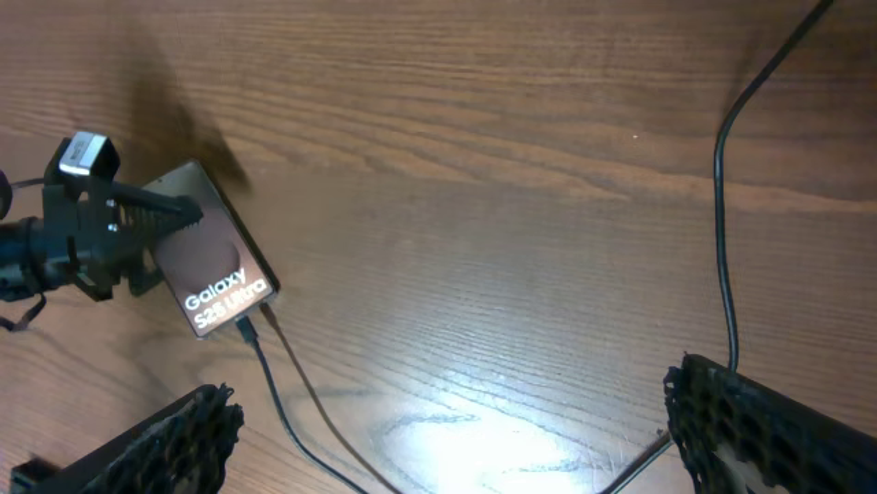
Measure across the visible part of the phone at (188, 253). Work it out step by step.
Actual span ≈ 8.2 cm
Edge pixels: (160, 270), (240, 224)
Span in the image = √((240 - 160)² + (270 - 224)²) = 92 px
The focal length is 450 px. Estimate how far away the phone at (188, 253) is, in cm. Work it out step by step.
Depth = focal length × actual span / span in the image = 450 × 8.2 / 92 = 40.1 cm
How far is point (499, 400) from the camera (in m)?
0.334
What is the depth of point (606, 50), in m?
0.310
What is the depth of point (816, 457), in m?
0.061
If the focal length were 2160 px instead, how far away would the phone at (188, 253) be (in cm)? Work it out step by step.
Depth = focal length × actual span / span in the image = 2160 × 8.2 / 92 = 192.5 cm
